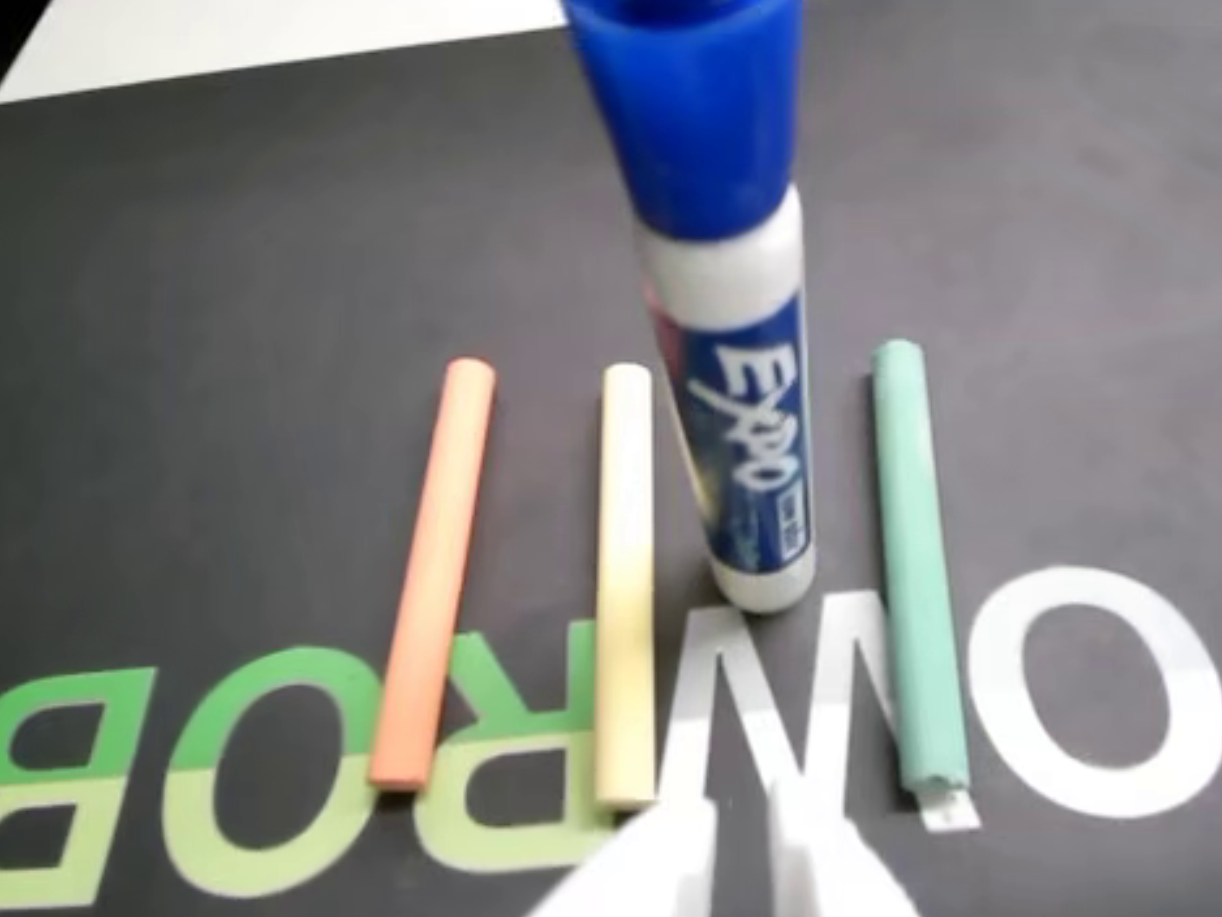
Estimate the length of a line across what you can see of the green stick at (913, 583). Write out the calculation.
Actual span ≈ 8.4 cm
Endpoints: (887, 343), (941, 830)
Span in the image = sqrt((941 - 887)^2 + (830 - 343)^2) = 490 px
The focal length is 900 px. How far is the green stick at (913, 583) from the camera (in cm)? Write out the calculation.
Depth = focal length * actual span / span in the image = 900 * 8.4 / 490 = 15.4 cm
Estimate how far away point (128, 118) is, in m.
0.252
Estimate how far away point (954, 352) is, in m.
0.183
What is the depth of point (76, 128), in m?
0.252
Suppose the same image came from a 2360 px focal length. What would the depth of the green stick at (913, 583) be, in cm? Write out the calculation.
Depth = focal length * actual span / span in the image = 2360 * 8.4 / 490 = 40.5 cm
